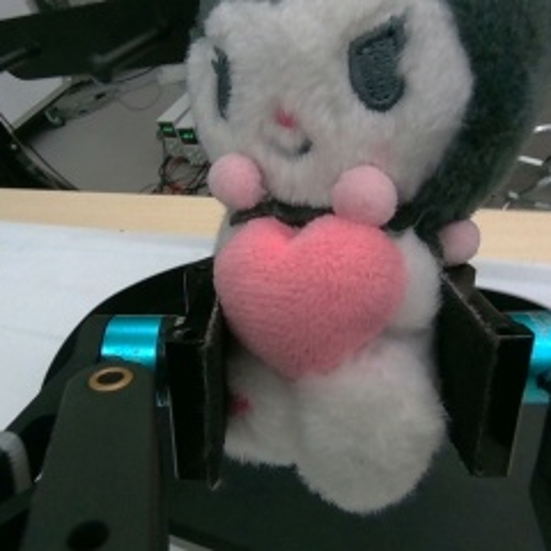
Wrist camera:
the pink heart at (311, 281) - width (centimeters)	2.8
the plush toy at (366, 97) range from camera (centimeters)	7.3
the pink heart at (311, 281) camera range (centimeters)	7.5
